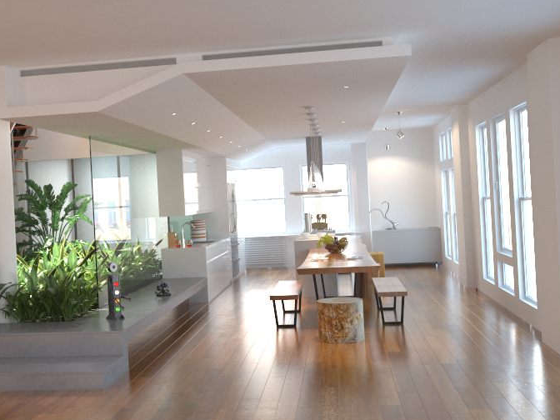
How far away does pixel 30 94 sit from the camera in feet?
20.2

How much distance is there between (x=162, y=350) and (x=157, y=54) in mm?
3056

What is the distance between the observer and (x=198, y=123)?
858 cm

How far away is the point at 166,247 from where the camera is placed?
1126cm

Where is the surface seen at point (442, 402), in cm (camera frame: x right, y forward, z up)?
(113, 527, -134)

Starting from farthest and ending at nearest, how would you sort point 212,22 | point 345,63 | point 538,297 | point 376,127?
point 376,127 → point 538,297 → point 345,63 → point 212,22

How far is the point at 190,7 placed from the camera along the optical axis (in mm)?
4594

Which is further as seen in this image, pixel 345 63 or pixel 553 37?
pixel 553 37

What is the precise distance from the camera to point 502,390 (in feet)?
18.1

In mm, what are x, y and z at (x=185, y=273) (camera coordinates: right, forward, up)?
(-1398, 10854, -941)

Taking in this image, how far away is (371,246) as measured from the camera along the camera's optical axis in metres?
15.5

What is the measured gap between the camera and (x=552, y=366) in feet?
20.3

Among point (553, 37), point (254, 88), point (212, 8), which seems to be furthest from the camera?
point (254, 88)

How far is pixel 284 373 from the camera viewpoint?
626 centimetres

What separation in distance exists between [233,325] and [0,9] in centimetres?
522

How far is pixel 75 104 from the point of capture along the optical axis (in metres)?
5.98

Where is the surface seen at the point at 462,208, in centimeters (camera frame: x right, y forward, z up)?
(270, 1124, 2)

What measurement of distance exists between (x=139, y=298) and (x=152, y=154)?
9.06 feet

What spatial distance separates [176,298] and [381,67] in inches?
154

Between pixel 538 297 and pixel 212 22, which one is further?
pixel 538 297

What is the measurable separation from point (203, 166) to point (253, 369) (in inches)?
259

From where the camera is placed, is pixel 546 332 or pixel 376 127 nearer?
pixel 546 332

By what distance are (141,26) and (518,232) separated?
206 inches
